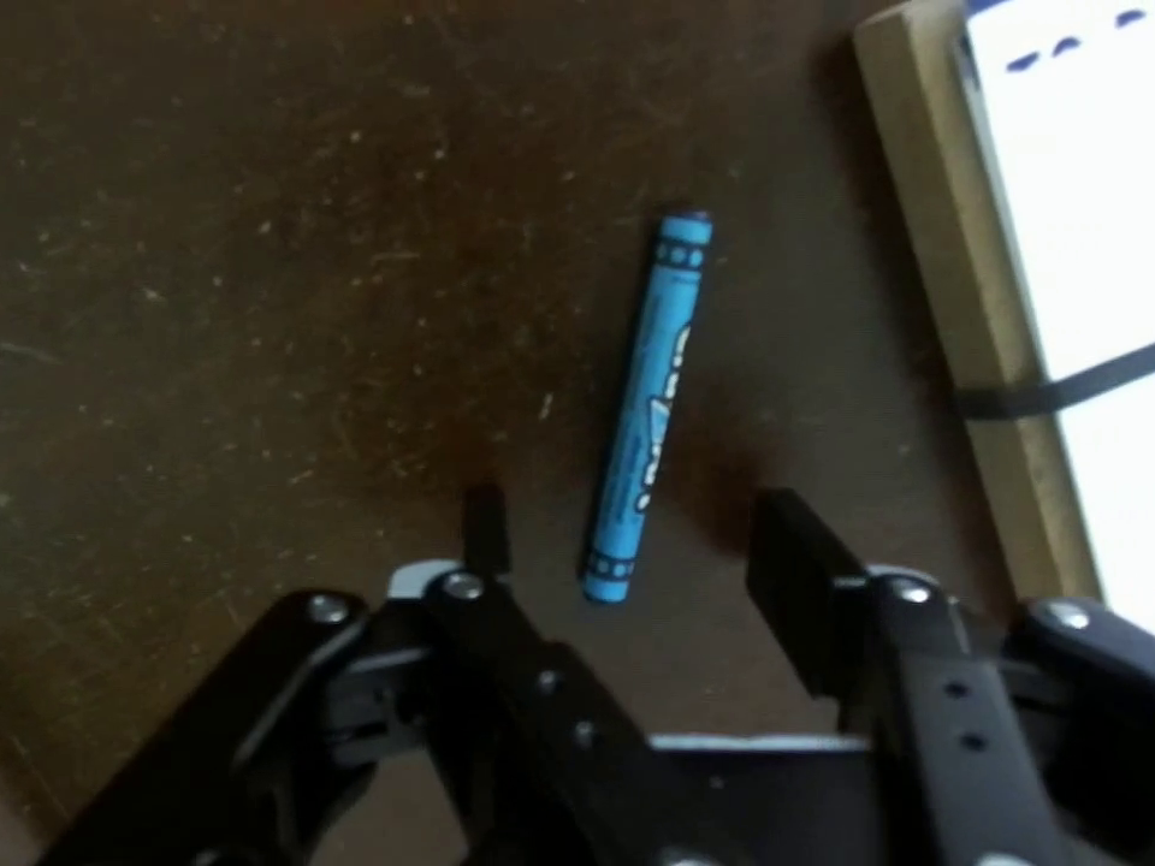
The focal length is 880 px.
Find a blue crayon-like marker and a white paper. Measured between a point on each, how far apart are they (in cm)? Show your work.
Blue crayon-like marker: at (646, 408), depth: about 16.3 cm
White paper: at (1120, 227), depth: about 13.9 cm
Difference in the image plane: about 7.5 cm
Depth difference = 16.3 - 13.9 = 2.4 cm
Straight-line distance = sqrt(difference in the image plane^2 + depth difference^2) = sqrt(7.5^2 + 2.4^2) = 7.9 cm
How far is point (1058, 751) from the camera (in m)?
0.116
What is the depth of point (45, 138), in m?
0.150
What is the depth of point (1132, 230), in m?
0.139
